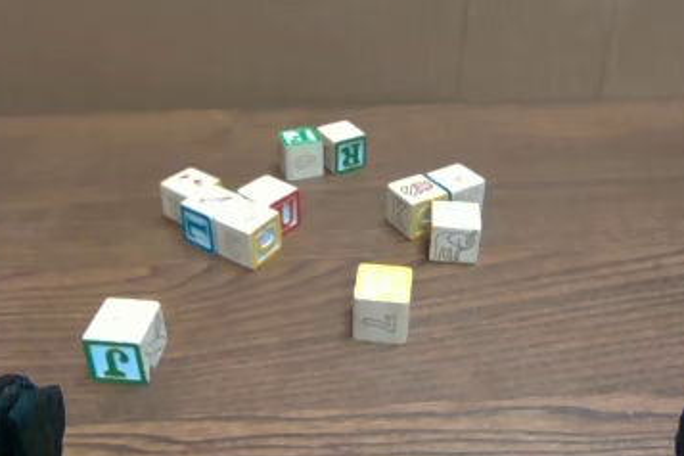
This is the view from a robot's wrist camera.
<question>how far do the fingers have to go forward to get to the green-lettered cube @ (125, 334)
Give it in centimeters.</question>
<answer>17</answer>
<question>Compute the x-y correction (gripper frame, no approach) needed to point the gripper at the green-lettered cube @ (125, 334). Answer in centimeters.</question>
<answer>11 to the left, 12 down</answer>
